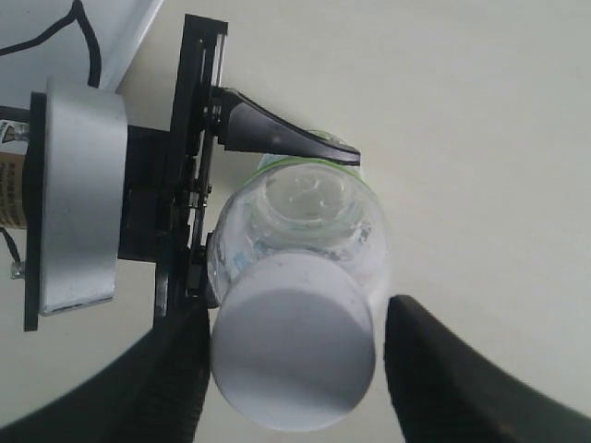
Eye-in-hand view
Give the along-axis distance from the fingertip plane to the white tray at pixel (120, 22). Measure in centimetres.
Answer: 26.7 centimeters.
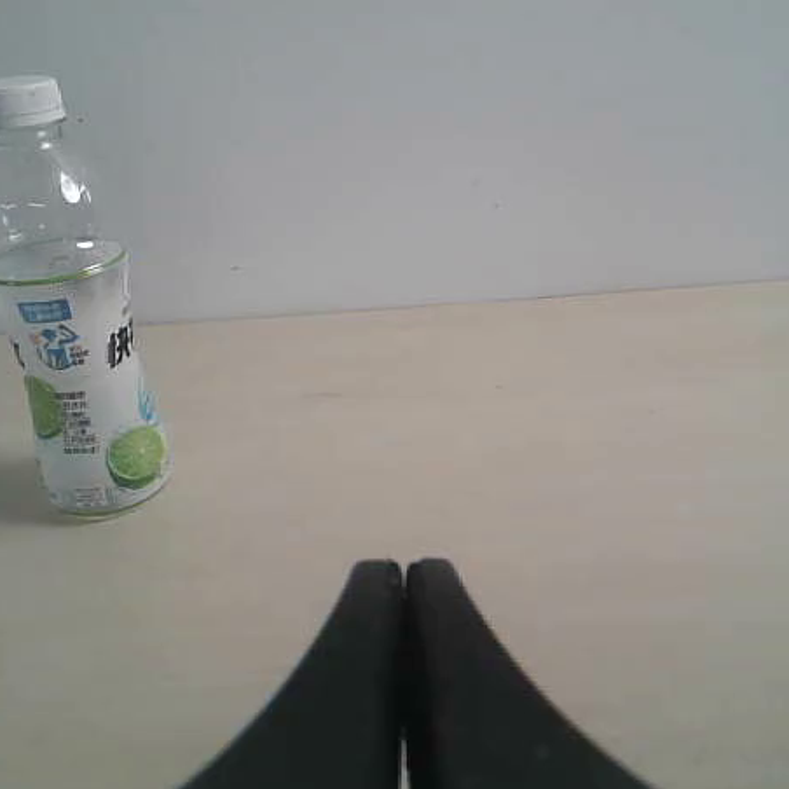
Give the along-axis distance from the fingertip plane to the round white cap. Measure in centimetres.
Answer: 29.4 centimeters.
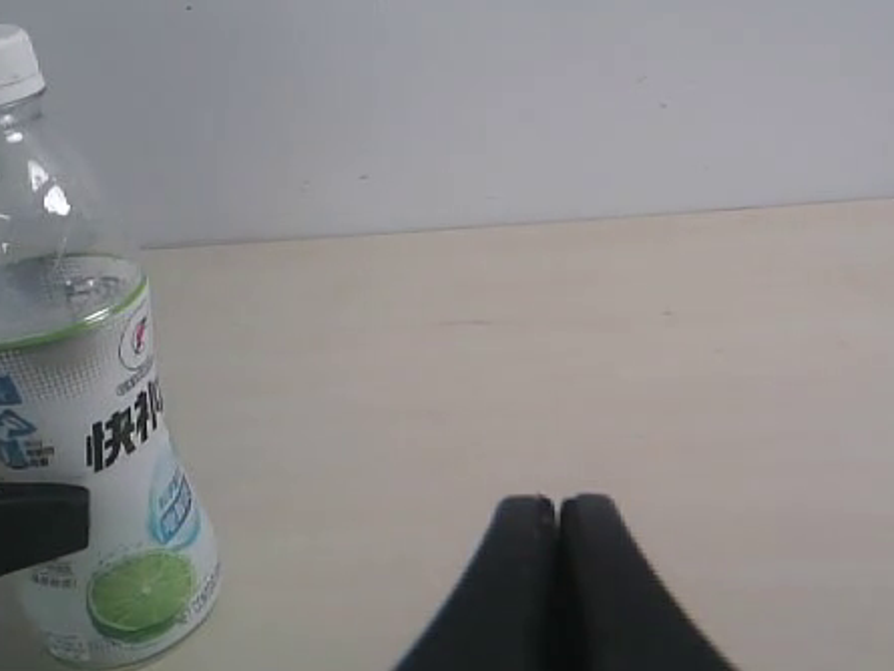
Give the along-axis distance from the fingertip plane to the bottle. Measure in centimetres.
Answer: 17.8 centimeters.
